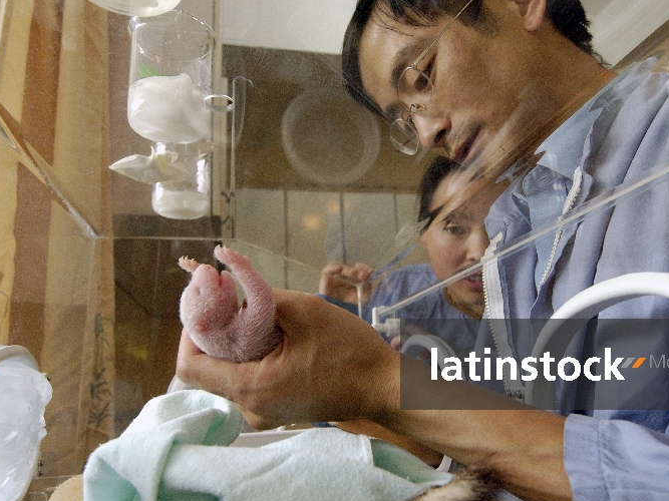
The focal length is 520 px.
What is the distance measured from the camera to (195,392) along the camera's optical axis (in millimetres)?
519

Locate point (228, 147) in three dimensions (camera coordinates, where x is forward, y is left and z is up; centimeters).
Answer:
(69, 14, 13)

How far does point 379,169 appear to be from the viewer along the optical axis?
664 mm

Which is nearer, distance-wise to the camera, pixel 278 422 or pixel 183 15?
pixel 278 422

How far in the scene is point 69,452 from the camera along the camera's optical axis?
1.84 ft

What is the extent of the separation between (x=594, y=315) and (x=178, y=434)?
369mm

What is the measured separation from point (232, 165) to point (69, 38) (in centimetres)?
23

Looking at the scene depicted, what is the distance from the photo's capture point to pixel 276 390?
48 cm

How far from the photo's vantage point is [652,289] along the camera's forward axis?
40cm

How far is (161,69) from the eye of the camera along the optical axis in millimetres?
639

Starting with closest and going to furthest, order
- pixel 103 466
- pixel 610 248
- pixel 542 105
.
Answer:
pixel 103 466 < pixel 610 248 < pixel 542 105

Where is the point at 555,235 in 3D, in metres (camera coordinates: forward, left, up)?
(0.55, -0.24, 0.02)

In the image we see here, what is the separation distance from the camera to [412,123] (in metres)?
0.64

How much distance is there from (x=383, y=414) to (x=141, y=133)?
44 centimetres

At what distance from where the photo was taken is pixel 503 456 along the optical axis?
41cm

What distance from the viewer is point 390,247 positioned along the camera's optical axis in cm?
67

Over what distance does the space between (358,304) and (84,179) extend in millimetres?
369

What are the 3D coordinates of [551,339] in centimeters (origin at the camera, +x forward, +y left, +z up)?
(48, -20, -8)

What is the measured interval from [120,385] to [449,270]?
16.1 inches

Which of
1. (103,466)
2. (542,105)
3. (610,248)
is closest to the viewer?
(103,466)

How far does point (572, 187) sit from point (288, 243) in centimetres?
32

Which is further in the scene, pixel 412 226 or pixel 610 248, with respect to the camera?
pixel 412 226

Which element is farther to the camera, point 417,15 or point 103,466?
point 417,15
